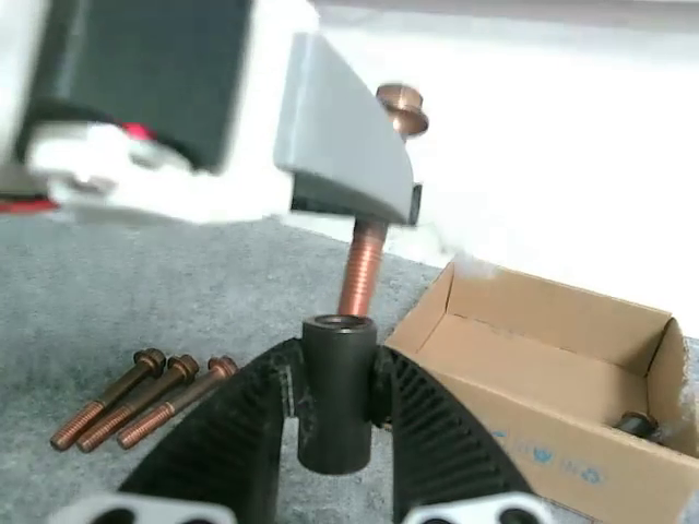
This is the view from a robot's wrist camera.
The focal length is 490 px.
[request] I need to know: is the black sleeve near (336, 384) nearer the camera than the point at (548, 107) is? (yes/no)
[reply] Yes.
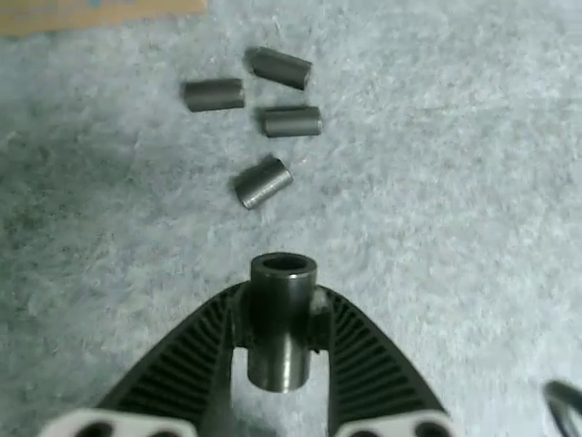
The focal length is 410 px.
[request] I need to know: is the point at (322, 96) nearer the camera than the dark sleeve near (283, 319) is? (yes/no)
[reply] No.
